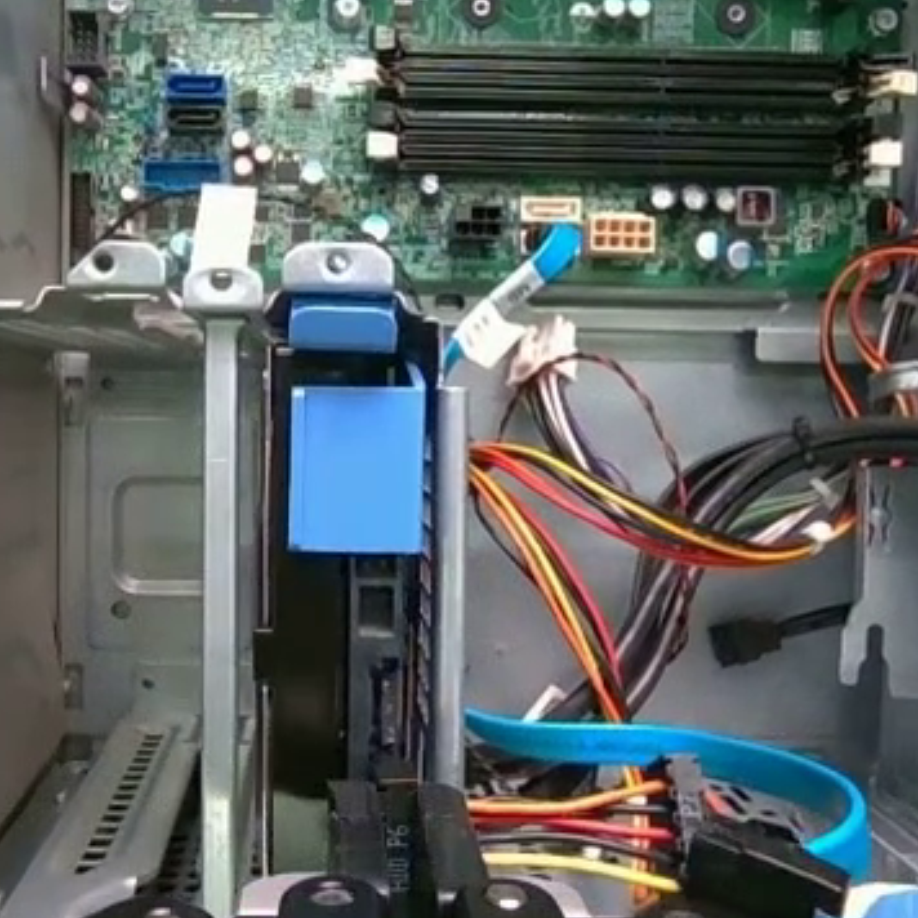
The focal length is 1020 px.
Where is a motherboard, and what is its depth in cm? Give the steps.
Pixel: (452, 21)
Edge pixels: (65, 41), (895, 47)
Apparent size = sqrt((895 - 65)^2 + (47 - 41)^2) = 830 px
Real size: about 24.2 cm
Depth = focal length * real size / apparent size = 1020 * 24.2 / 830 = 29.7 cm
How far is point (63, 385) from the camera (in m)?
0.311
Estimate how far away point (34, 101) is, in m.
0.272
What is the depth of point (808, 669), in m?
0.320
